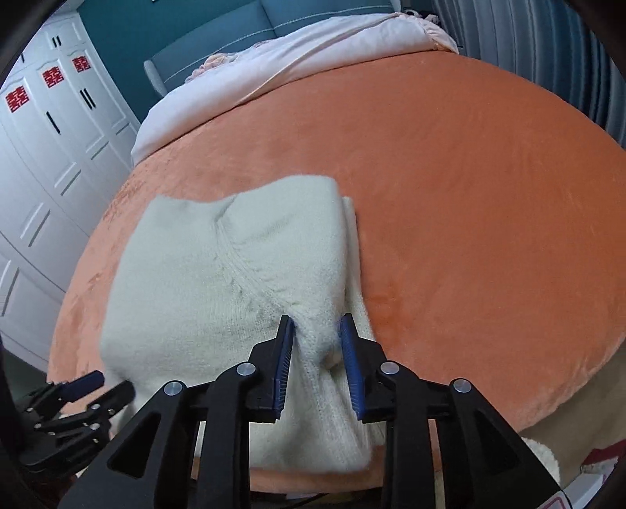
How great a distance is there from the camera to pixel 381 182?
277 millimetres

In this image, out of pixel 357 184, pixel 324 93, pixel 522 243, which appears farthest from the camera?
pixel 324 93

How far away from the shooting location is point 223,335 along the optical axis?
0.485 feet

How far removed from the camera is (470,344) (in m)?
0.152

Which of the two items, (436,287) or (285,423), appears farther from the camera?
(436,287)

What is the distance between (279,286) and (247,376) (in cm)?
8.3

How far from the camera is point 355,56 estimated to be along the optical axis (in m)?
0.765

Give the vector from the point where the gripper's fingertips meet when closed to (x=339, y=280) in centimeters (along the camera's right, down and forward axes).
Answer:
(1.4, -2.6, 2.4)

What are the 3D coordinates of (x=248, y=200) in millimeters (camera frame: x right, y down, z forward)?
(-65, -62, 228)

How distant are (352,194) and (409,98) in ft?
1.199

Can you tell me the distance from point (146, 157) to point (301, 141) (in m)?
0.955

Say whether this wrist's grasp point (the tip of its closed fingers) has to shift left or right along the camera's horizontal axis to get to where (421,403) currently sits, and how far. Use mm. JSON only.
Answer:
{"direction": "right", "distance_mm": 31}

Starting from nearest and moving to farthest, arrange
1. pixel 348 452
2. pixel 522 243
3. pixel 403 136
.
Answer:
pixel 348 452, pixel 522 243, pixel 403 136

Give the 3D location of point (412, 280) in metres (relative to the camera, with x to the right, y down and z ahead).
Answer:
(0.083, 0.014, 0.197)

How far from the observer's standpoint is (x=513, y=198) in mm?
208

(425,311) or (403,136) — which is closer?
(425,311)

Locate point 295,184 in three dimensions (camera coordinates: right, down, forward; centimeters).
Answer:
(-1.8, -7.7, 22.7)

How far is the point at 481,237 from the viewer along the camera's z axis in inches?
7.77

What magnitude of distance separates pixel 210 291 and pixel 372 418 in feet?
0.469

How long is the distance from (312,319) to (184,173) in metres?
0.563

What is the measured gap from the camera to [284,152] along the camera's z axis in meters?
0.394

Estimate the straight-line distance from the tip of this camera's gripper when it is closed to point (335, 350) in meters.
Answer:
0.016

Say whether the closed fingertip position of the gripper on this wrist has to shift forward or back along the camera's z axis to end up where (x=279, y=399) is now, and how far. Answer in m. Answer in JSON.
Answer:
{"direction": "back", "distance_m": 0.059}

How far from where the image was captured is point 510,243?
18.2 cm

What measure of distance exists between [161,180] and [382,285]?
26.08 inches

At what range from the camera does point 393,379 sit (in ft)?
0.236

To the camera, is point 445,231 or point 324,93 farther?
point 324,93
